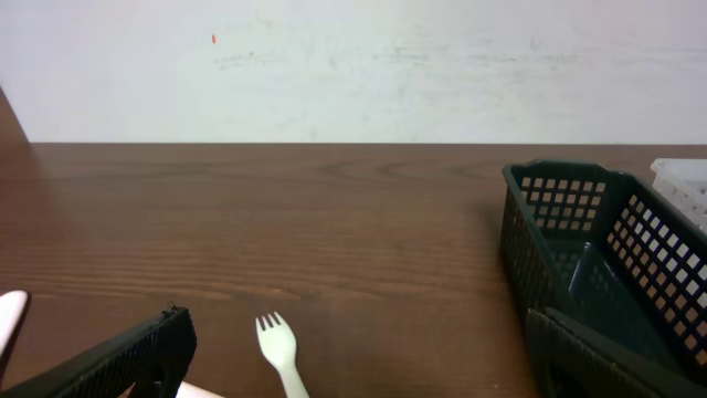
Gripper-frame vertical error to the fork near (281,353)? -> 14.9 centimetres down
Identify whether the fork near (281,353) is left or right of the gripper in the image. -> Left
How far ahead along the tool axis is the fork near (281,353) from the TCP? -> About 11.9 centimetres
